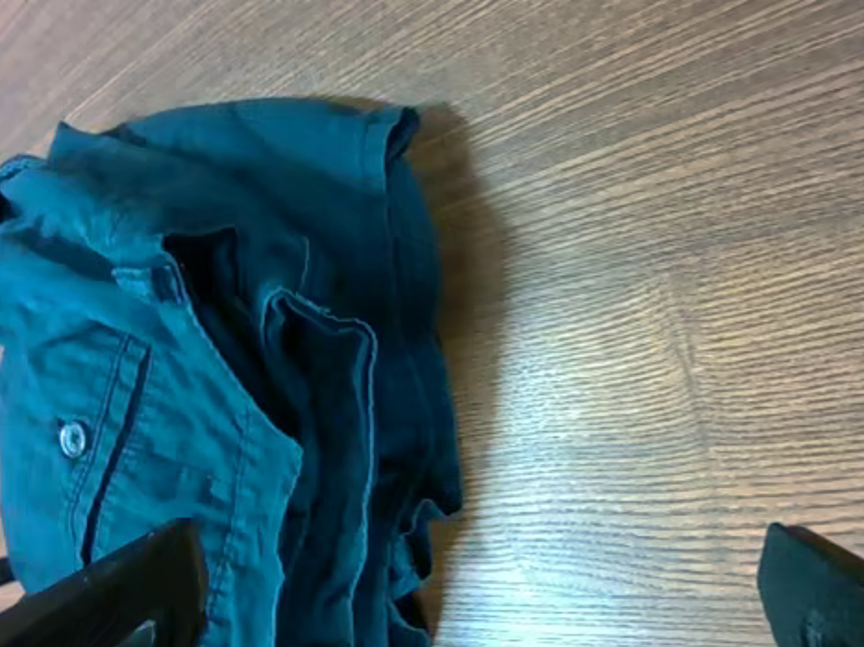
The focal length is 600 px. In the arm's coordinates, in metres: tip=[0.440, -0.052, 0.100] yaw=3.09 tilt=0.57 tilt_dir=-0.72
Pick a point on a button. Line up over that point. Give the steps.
Button: at (71, 437)
Going straight down, the gripper lands at: (654, 413)
Offset right in the image ≈ -0.192 m
Offset up in the image ≈ -0.014 m
Image right, in the arm's axes = (cos(yaw), sin(yaw)) = (cos(3.09), sin(3.09)) = (-0.999, 0.052)
Image up, in the arm's axes = (-sin(yaw), cos(yaw)) = (-0.052, -0.999)
Move = offset right · image right + offset up · image up = -0.192 · (-0.999, 0.052) + (-0.014) · (-0.052, -0.999) = (0.193, 0.004) m
New position = tip + move = (0.440, -0.052) + (0.193, 0.004) = (0.633, -0.048) m
Length of the move = √(0.193² + 0.004²) = 0.193 m
Already lined up (within 0.02 m)? 0.193 ≥ 0.02, so no
